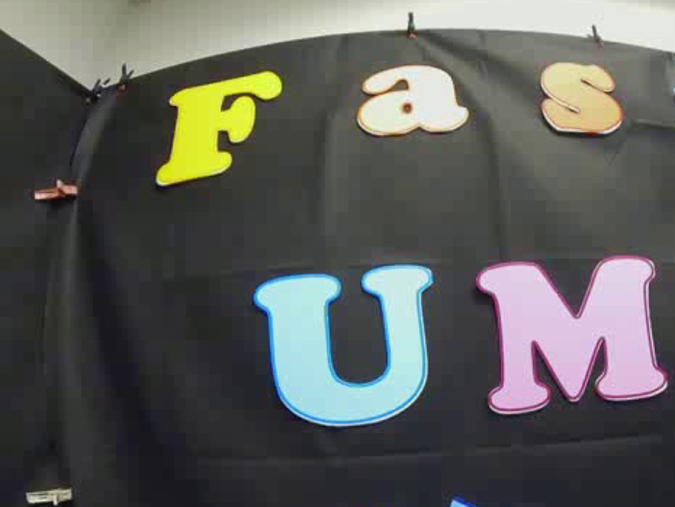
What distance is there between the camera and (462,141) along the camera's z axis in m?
0.924

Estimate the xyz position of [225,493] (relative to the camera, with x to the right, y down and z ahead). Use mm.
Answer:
(-227, 472, 746)

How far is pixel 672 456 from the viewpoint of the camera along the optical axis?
65.5 cm

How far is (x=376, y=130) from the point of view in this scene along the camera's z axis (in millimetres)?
950

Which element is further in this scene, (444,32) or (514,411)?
(444,32)

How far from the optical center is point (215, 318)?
85.1 cm

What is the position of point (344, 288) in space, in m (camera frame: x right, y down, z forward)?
(0.013, 0.070, 0.842)

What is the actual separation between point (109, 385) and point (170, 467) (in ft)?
0.715

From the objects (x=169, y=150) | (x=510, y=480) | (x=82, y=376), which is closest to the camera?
(x=510, y=480)

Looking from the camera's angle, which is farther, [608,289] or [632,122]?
[632,122]

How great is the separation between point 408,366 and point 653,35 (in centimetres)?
124.6

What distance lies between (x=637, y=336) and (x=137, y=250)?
0.997 m

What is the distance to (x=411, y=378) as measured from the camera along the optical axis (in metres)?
0.777

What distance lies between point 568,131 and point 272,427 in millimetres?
897

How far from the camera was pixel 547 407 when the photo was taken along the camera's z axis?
73.3 cm

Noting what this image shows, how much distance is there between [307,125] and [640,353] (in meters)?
0.839

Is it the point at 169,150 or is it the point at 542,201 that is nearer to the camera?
the point at 542,201

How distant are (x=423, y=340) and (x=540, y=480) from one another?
1.193 ft

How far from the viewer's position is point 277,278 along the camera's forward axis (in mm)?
861

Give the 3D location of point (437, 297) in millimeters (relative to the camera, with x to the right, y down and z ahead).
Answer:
(176, 87, 825)

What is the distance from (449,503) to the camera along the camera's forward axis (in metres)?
0.698

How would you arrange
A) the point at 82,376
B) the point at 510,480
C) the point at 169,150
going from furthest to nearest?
1. the point at 169,150
2. the point at 82,376
3. the point at 510,480

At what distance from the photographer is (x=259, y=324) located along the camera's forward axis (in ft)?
2.744
